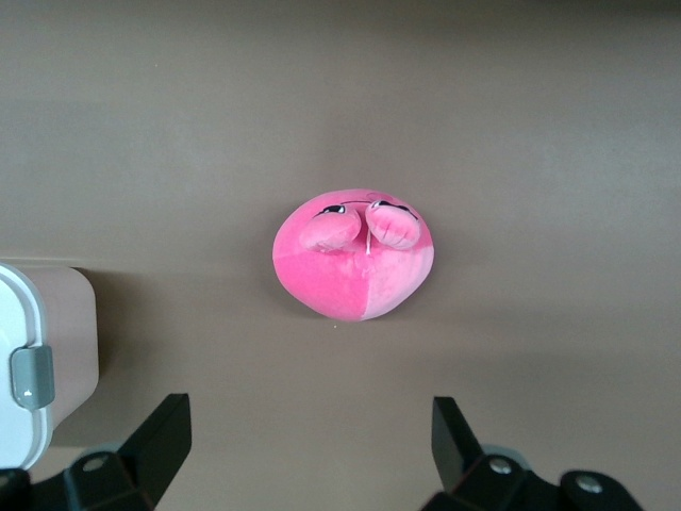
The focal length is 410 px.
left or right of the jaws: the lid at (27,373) left
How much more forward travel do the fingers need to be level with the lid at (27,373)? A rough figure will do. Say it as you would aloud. twenty-five centimetres
